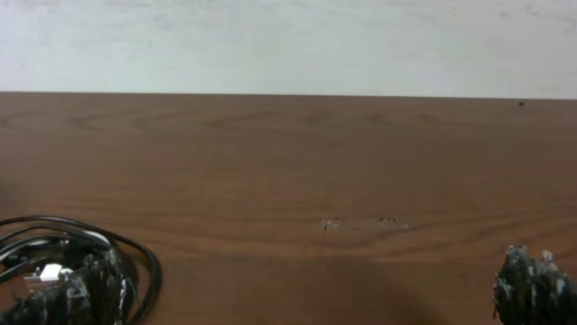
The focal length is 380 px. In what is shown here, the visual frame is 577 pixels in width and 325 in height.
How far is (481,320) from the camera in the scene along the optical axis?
27.1cm

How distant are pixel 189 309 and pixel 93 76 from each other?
18.82 inches

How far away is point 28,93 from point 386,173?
23.19 inches

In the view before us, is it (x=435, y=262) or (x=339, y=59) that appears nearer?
(x=435, y=262)

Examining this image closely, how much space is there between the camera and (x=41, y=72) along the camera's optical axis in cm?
61.7

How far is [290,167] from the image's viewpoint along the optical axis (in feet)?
1.45

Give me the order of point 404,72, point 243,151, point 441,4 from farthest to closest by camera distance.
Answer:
point 404,72 → point 441,4 → point 243,151

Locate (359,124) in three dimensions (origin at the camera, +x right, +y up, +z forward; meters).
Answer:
(0.099, 0.053, 0.528)

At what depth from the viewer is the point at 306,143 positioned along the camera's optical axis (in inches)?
19.13

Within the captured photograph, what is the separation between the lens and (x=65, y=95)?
621 millimetres

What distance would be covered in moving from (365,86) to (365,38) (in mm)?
76

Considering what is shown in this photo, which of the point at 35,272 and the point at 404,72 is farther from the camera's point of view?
the point at 404,72

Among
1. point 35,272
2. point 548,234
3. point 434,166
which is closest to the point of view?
point 35,272

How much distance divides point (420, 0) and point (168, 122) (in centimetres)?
39.7

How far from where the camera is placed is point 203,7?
551 mm

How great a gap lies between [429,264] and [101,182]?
34.5 centimetres

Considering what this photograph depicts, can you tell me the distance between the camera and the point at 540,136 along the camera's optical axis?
49.4 centimetres

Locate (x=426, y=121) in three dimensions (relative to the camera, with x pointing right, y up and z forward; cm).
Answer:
(19.7, 5.9, 53.7)

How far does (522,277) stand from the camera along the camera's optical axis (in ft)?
0.27

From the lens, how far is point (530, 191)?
1.302 feet

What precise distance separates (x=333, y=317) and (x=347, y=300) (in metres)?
0.02

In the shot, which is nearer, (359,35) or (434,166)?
(434,166)

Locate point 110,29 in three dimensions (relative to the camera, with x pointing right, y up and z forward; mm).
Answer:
(-268, 201, 575)
